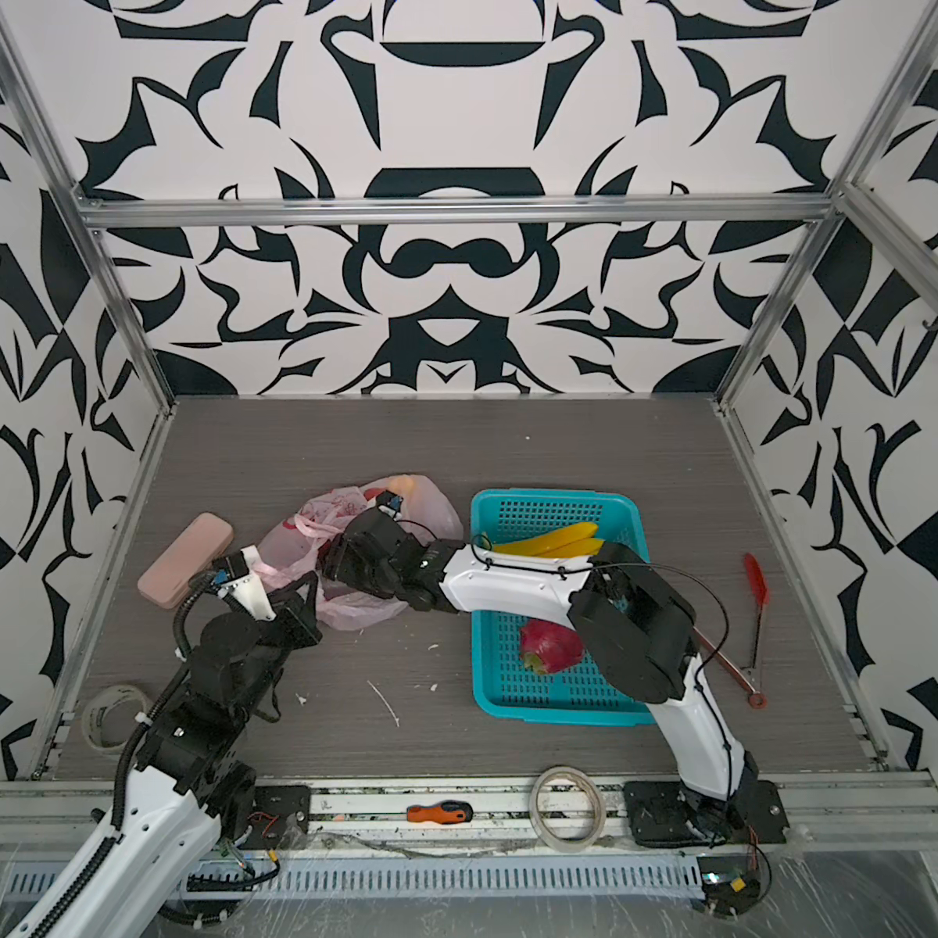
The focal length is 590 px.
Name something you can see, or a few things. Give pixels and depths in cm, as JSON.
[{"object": "red kitchen tongs", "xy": [757, 584], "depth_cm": 94.9}]
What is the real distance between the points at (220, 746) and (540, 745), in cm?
44.1
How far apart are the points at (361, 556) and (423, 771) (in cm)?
30.7
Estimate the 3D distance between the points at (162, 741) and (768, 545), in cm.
97.6
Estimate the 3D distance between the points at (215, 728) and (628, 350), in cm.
100.6
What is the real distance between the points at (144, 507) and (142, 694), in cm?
38.2
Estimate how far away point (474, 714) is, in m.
0.752
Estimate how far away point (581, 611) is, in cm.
52.5
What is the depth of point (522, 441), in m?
1.193
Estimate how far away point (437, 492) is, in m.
0.996
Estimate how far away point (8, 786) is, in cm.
79.5
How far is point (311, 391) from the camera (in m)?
1.273
